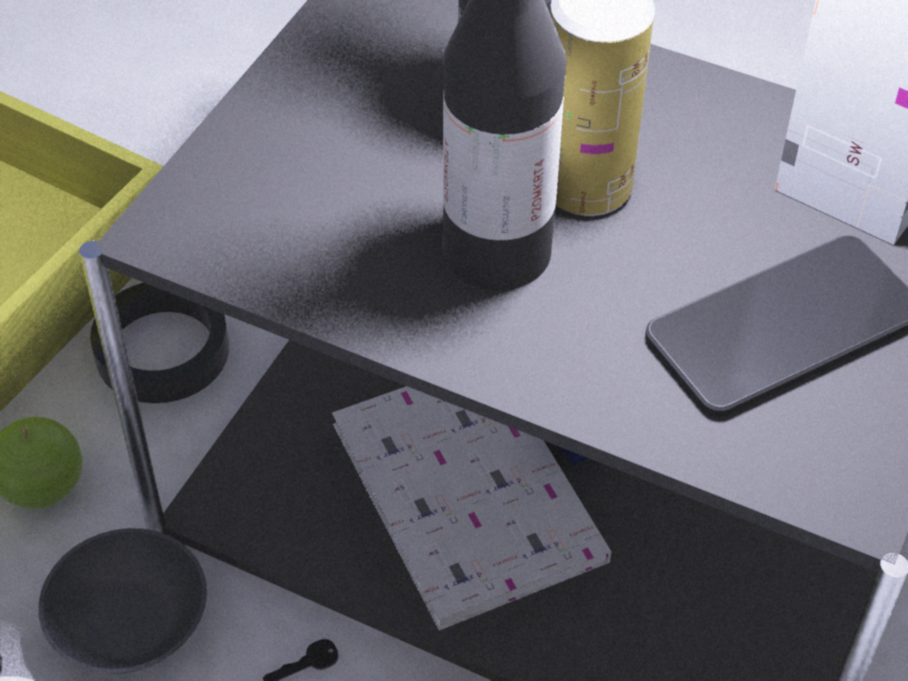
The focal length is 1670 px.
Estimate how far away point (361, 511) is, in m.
1.140
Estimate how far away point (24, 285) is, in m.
1.183
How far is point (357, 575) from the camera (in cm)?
110.7
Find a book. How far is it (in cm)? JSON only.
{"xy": [467, 503], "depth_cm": 112.7}
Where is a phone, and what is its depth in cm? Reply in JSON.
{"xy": [780, 324], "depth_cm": 88.1}
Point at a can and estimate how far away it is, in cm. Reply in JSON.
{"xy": [601, 99], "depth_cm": 87.0}
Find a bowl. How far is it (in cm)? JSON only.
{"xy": [122, 600], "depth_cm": 110.1}
